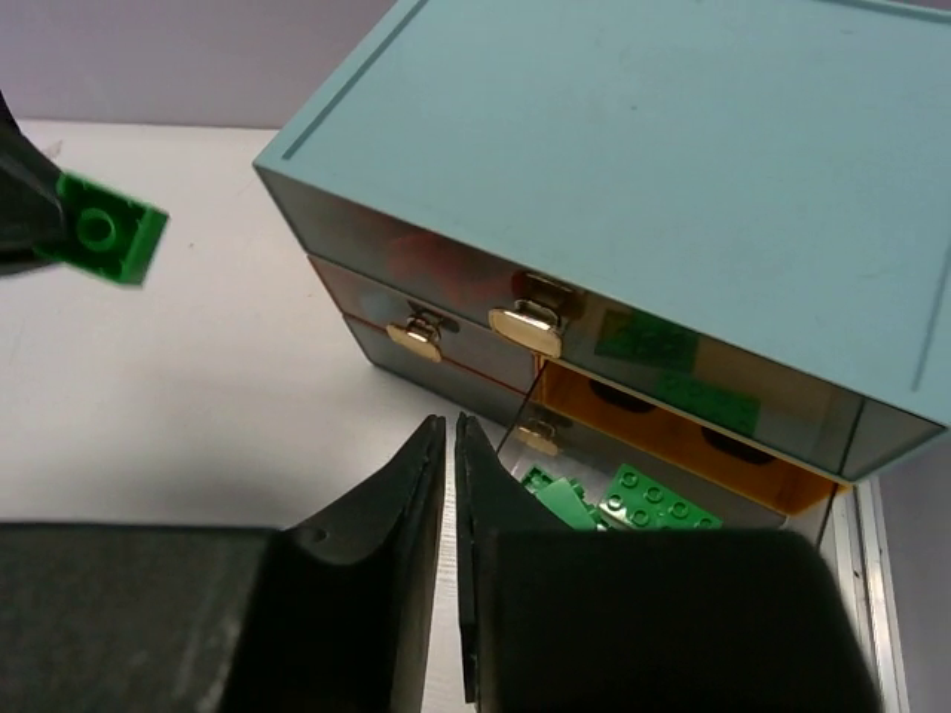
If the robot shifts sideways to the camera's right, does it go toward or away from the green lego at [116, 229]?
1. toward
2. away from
2.
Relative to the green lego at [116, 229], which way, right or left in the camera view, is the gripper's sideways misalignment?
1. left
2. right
2.
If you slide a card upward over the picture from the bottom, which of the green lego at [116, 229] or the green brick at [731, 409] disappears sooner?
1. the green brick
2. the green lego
1.
